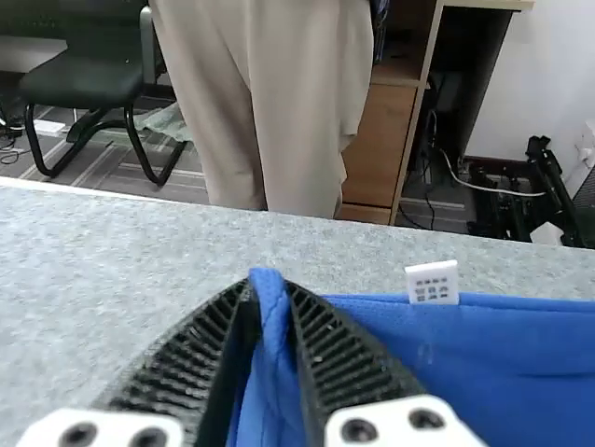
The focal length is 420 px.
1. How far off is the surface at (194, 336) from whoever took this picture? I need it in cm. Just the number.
10.0
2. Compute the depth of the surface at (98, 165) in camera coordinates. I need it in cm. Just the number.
170.3
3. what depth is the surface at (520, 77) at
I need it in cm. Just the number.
122.3
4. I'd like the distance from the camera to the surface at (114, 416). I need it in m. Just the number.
0.073
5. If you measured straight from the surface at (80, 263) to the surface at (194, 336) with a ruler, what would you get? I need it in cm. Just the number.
39.9
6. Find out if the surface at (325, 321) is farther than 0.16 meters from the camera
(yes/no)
no
